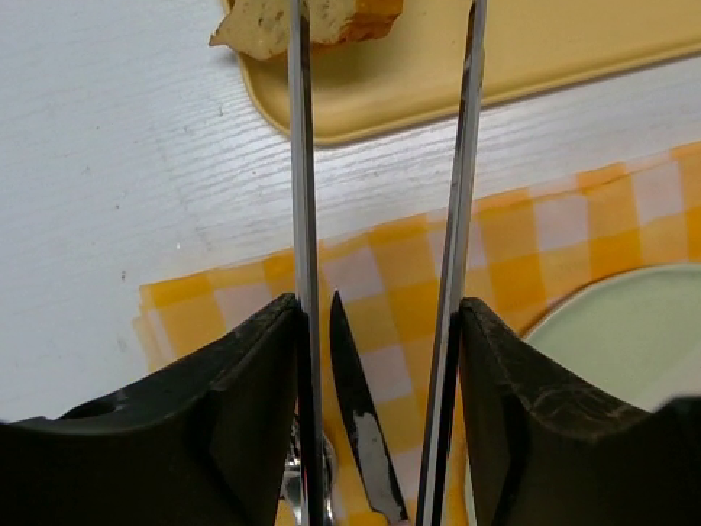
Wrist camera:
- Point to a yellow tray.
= <600, 23>
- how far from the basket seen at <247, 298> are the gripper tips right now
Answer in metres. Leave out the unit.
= not visible
